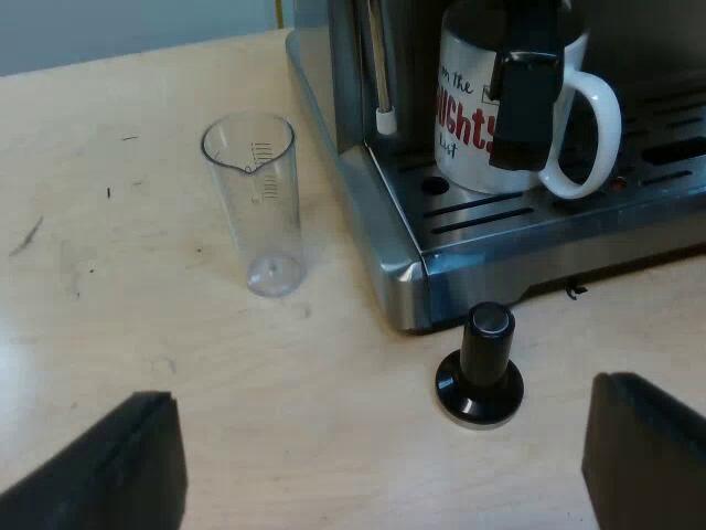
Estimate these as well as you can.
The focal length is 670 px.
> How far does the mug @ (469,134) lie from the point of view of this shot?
0.392 metres.
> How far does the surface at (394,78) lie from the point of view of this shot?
0.414 metres.
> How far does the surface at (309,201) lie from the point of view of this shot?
0.503 metres.
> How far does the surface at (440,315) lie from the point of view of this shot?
0.400 metres.
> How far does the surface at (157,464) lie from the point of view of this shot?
0.105 metres.
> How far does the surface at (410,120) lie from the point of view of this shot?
0.441 metres.
